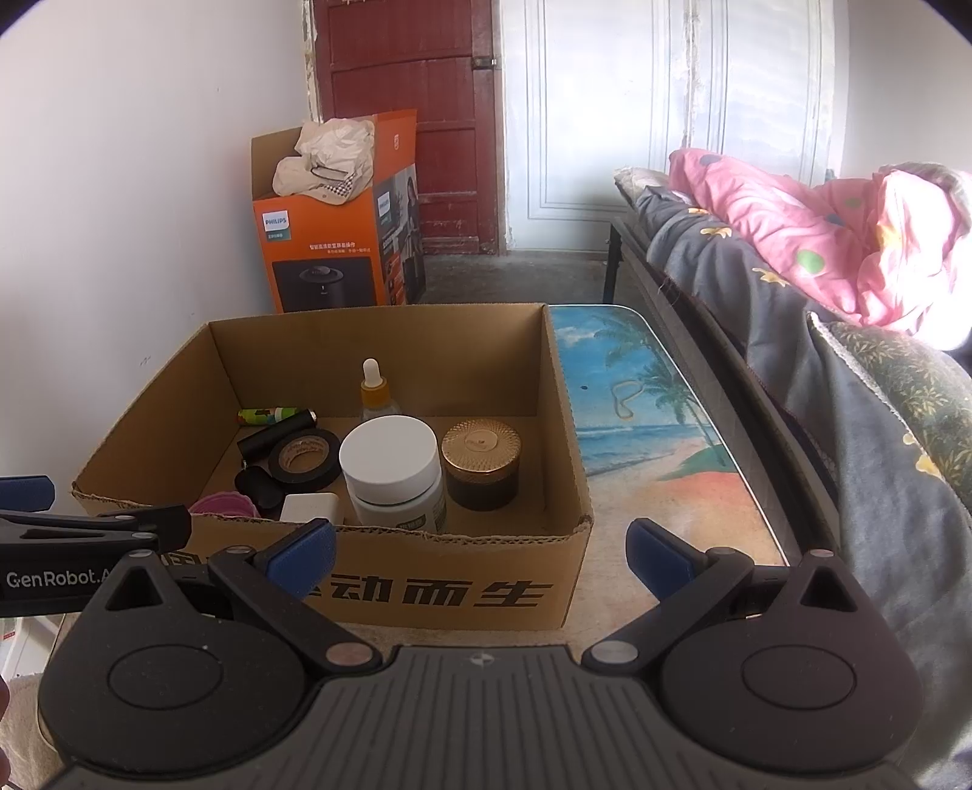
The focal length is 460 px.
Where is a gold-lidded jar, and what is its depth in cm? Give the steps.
Location: (480, 451)
Edges: (481, 418), (481, 510)
Apparent span = 510 - 418 = 92 px
Actual span ≈ 6.6 cm
Depth = focal length × actual span / apparent span = 460 × 6.6 / 92 = 33.0 cm
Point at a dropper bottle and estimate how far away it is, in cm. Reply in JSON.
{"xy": [376, 396], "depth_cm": 31.7}
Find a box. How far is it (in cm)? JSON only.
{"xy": [501, 569], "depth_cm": 19.6}
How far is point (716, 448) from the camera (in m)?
0.366
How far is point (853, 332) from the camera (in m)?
0.363
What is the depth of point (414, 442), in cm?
22.9
